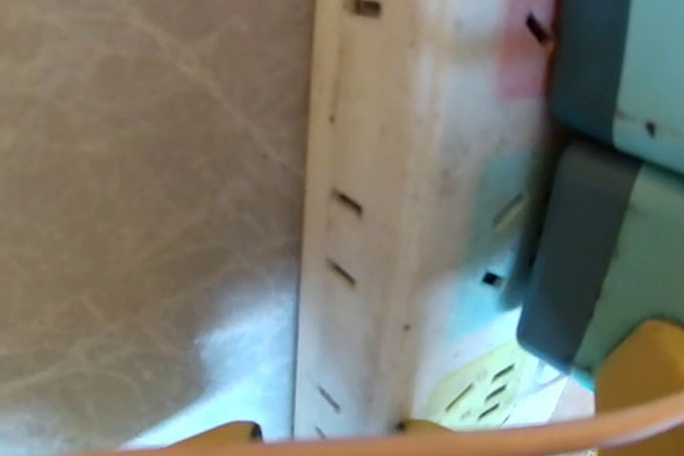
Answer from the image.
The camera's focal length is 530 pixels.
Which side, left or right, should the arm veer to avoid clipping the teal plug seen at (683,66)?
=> Left.
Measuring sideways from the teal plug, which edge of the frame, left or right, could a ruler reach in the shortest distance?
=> Right.
